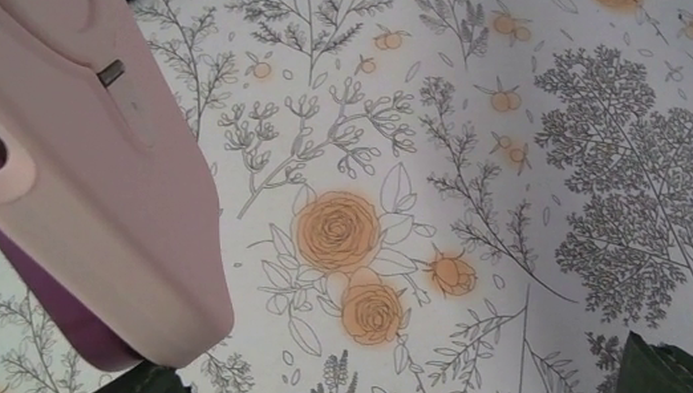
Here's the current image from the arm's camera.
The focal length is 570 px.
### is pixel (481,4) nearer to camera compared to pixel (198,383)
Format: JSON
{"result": false}

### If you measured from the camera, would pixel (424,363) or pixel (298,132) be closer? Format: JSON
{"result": "pixel (424,363)"}

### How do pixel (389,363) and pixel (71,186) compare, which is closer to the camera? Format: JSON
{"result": "pixel (71,186)"}

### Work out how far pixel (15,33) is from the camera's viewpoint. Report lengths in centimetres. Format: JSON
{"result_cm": 8.1}

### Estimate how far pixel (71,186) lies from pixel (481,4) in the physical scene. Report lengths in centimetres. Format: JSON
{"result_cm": 27.0}

